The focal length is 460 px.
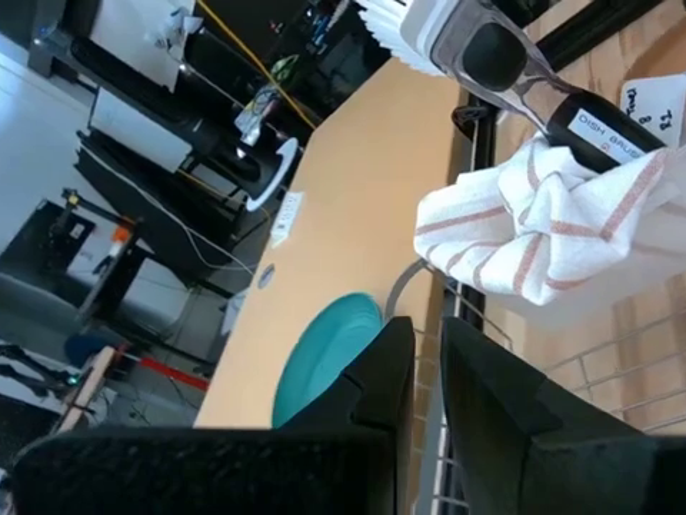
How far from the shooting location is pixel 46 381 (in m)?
2.83

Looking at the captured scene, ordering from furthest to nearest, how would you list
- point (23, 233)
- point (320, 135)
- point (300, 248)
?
1. point (23, 233)
2. point (320, 135)
3. point (300, 248)

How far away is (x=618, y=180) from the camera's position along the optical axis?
0.771 ft

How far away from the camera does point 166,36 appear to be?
3618 mm

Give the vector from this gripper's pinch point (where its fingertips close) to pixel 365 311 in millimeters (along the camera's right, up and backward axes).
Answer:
(17, -60, -586)

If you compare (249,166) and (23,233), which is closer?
(249,166)

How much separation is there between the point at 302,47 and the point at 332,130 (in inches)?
51.25

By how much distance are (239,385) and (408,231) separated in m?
0.51

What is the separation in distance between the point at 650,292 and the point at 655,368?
6.6 cm

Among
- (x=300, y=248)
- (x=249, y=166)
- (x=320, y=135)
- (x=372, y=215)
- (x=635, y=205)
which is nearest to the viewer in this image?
(x=635, y=205)

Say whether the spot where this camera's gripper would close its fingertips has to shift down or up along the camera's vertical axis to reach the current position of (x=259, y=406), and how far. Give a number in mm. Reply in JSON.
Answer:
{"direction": "down", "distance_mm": 252}

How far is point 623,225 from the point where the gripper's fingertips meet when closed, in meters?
0.18

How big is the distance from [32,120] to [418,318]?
4269mm

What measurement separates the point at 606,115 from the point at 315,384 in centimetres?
58.9

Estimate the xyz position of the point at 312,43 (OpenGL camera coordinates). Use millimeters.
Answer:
(-162, 1144, -2496)

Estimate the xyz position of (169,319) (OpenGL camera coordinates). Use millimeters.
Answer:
(-1418, -511, -3872)

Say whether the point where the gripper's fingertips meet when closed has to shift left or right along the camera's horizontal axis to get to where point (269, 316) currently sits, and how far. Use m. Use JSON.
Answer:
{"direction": "left", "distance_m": 0.181}

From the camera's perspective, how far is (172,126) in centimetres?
206.0

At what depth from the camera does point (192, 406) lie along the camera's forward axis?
3483mm

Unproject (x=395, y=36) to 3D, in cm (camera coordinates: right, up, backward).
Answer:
(2.8, 11.7, -24.5)

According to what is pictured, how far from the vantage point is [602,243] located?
23.1 centimetres

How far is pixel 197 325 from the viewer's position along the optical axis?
3.76 metres

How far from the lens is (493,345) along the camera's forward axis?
88 mm

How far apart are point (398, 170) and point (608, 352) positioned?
588mm

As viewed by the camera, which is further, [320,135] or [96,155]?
[96,155]

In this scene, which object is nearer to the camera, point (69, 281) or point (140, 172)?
point (69, 281)

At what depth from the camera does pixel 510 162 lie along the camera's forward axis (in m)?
0.29
